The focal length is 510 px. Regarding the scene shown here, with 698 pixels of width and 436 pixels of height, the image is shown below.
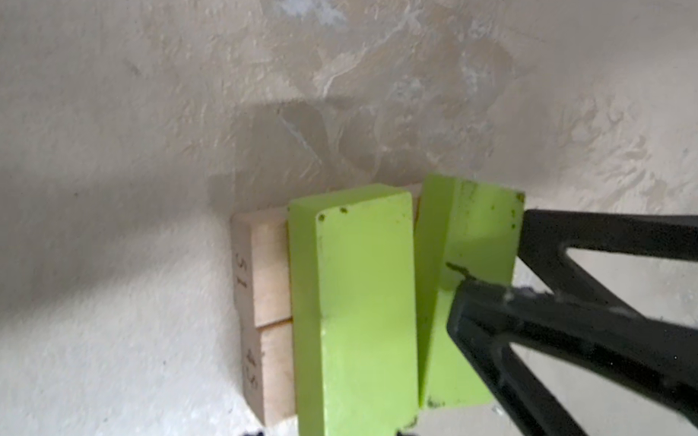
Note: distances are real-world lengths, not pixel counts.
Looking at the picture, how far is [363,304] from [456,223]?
35 millimetres

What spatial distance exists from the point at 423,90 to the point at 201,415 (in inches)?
4.44

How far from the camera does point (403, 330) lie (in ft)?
0.464

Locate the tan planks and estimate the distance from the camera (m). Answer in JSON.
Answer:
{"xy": [264, 273], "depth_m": 0.133}

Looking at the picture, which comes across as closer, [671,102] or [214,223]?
[214,223]

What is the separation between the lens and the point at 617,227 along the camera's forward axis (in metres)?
0.149

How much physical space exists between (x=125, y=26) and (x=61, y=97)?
22 mm

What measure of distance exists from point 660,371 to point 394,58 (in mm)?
104

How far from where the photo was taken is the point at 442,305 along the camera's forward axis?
0.484 feet

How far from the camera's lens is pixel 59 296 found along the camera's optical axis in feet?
0.398

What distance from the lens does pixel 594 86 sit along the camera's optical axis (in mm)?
222

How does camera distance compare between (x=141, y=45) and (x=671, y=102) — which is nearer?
(x=141, y=45)

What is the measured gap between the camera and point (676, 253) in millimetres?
143

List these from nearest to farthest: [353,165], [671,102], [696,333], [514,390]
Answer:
[696,333]
[514,390]
[353,165]
[671,102]

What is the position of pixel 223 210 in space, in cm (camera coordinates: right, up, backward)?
(-3.5, 0.3, -13.9)

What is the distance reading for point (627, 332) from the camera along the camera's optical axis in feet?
0.348

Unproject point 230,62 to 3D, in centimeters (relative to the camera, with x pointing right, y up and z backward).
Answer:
(-3.2, 3.9, -13.2)

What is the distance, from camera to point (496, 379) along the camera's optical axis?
5.18 inches
